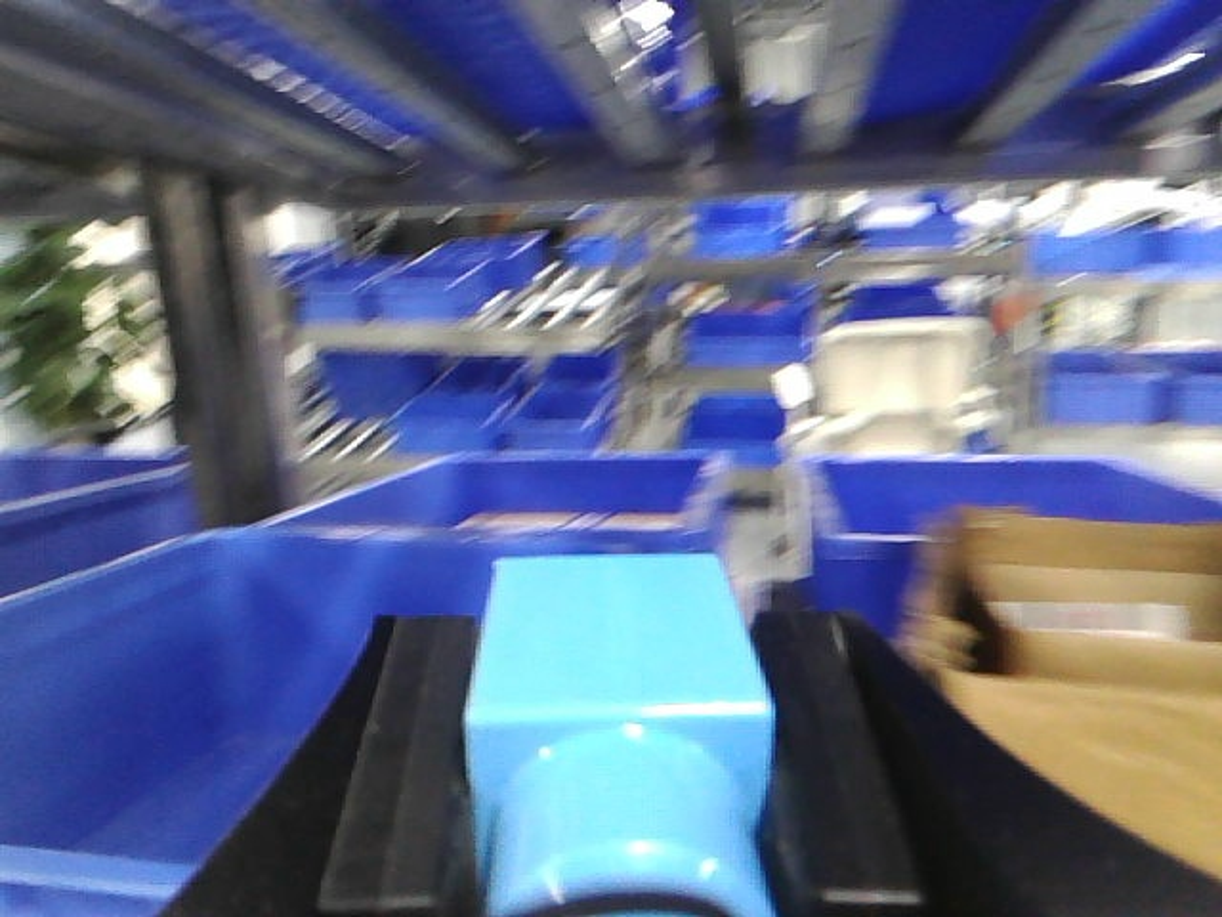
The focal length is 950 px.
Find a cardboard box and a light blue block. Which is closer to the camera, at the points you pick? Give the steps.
Cardboard box: pixel (1068, 648), depth ≈ 35.1 cm
Light blue block: pixel (615, 688), depth ≈ 9.5 cm
Compare the depths: 9.5 < 35.1
Closer: light blue block
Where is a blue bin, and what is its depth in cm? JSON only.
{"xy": [212, 667], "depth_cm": 67.3}
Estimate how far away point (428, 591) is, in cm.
66.2
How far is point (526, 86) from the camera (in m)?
0.80
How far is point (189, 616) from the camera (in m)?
0.65
